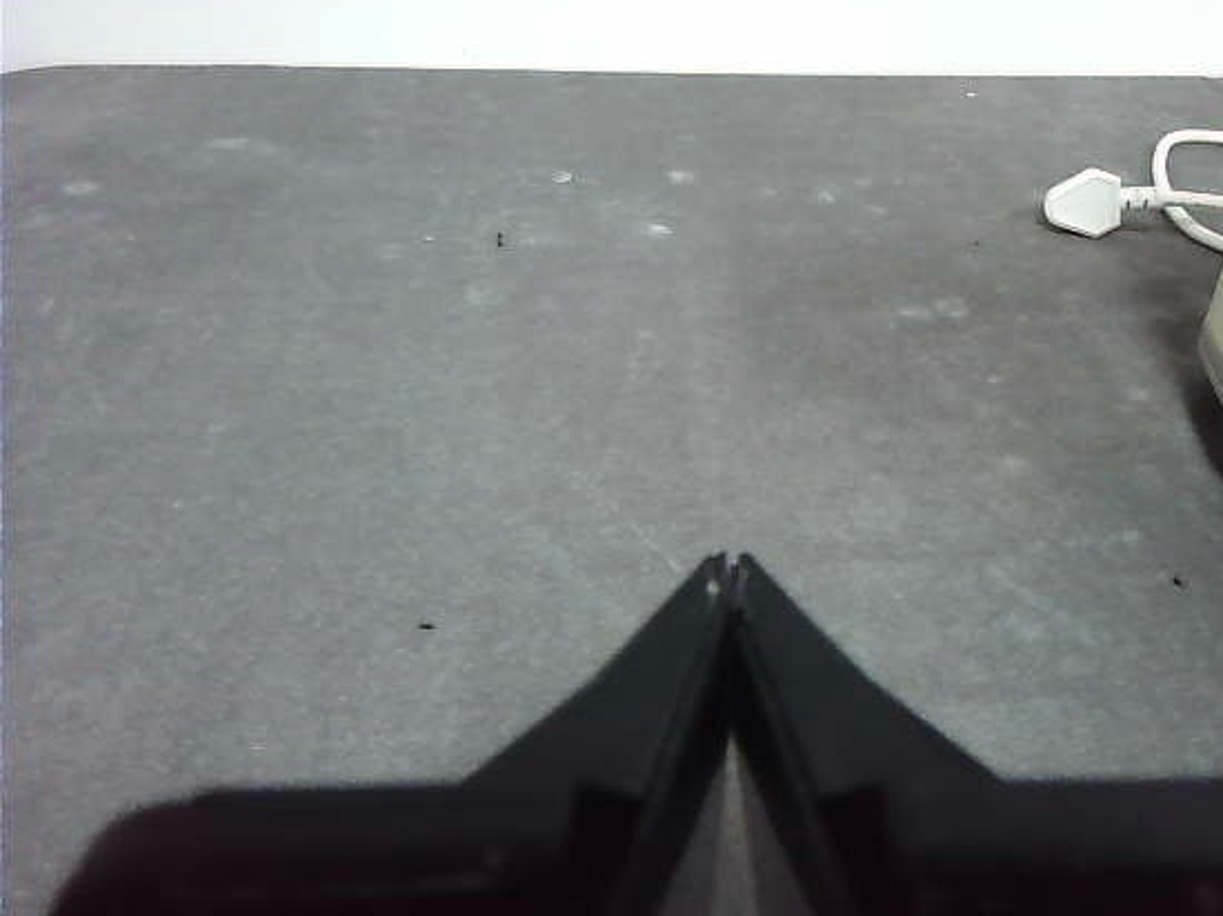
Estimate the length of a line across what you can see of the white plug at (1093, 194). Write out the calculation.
True size ≈ 3.2 cm
Edges: (1082, 173), (1113, 229)
Apparent size = √((1113 - 1082)² + (229 - 173)²) = 64 px
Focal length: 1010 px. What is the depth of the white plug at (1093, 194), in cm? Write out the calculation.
Distance = focal length × true size / apparent size = 1010 × 3.2 / 64 = 50.5 cm
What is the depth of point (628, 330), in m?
0.409
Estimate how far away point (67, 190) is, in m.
0.505
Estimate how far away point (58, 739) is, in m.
0.240
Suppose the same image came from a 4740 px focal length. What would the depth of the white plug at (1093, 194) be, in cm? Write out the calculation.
Distance = focal length × true size / apparent size = 4740 × 3.2 / 64 = 237.0 cm
